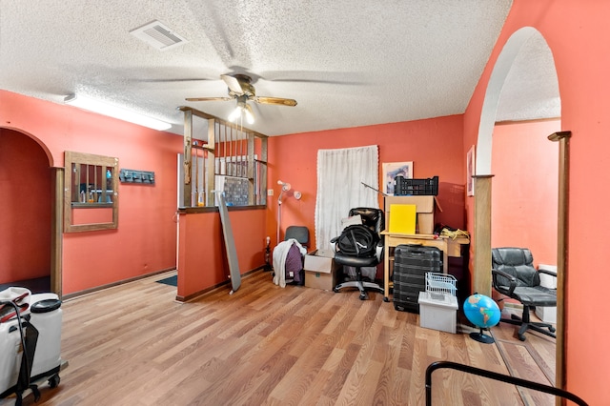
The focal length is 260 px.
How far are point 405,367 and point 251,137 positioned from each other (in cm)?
415

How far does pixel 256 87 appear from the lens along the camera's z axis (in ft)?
9.49

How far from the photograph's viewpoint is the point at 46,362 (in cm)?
177

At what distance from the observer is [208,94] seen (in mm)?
3133

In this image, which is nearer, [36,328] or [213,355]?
[36,328]

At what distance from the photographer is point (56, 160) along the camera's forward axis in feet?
10.9

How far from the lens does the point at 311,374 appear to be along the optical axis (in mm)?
1969

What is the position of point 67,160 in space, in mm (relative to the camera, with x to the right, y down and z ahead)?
(-3155, -563, 3400)

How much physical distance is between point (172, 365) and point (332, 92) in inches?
122

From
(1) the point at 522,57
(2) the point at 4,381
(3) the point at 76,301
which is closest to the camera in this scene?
(2) the point at 4,381

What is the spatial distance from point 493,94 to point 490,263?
5.24 ft

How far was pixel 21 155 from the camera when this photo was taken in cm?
387

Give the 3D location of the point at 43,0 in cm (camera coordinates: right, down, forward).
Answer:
(-162, -126, 159)

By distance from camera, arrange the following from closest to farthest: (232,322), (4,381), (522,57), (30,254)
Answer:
(4,381)
(522,57)
(232,322)
(30,254)

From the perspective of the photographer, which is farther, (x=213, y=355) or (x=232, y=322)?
(x=232, y=322)

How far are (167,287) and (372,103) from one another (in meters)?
3.99

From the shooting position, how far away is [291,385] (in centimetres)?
185

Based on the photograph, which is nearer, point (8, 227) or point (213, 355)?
point (213, 355)

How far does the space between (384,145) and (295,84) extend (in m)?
2.03

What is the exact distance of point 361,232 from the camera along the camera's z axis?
12.2 feet

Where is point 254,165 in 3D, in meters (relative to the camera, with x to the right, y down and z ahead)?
(-0.95, -0.72, 4.88)

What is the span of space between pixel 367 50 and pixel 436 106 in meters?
1.75

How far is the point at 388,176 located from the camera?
4.18m
